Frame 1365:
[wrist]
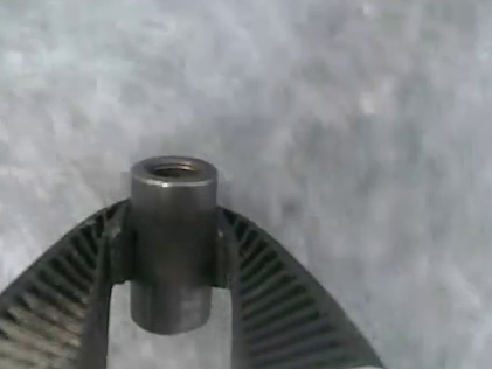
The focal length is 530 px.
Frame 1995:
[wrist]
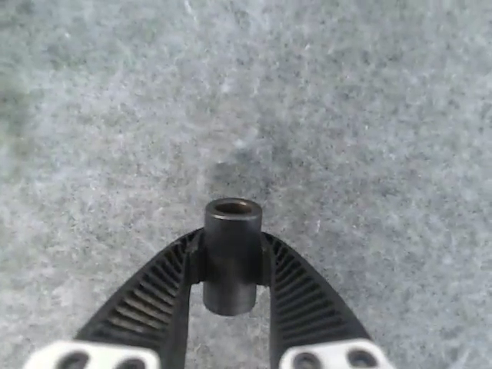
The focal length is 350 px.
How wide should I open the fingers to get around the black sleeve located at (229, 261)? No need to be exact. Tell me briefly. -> Around 19 mm across.
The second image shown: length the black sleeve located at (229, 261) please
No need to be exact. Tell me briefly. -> Somewhere around 40 mm.
